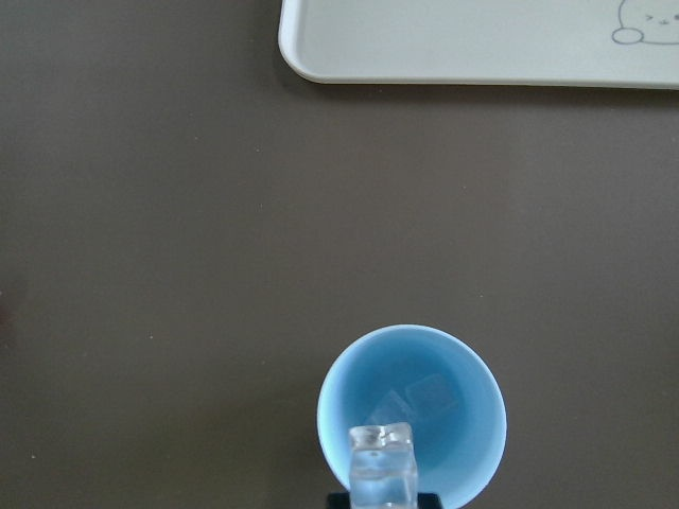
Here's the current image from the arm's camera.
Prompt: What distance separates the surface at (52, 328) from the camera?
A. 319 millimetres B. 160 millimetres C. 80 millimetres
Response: A

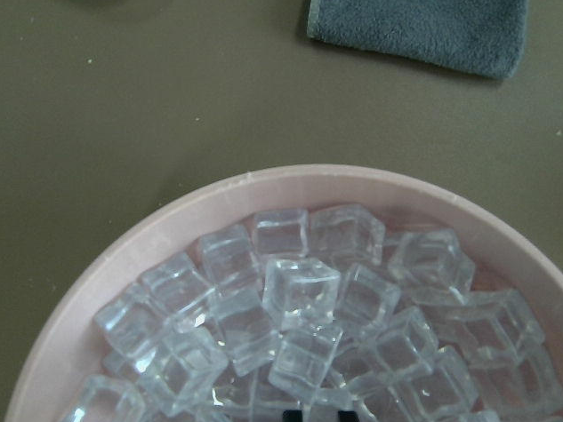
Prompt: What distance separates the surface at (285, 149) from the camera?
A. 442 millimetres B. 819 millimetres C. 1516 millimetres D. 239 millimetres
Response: D

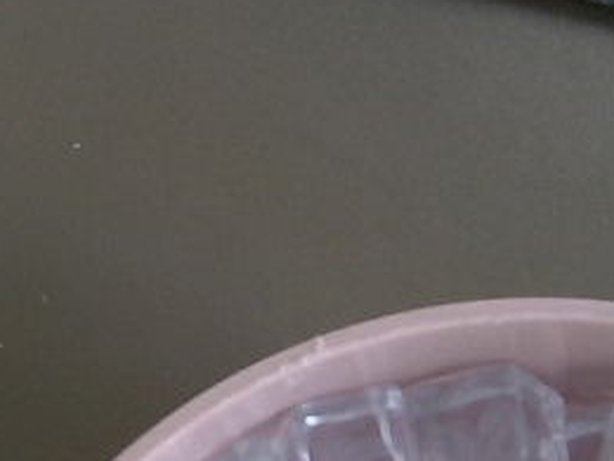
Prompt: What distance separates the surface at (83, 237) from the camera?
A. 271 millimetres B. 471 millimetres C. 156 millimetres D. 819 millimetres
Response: A

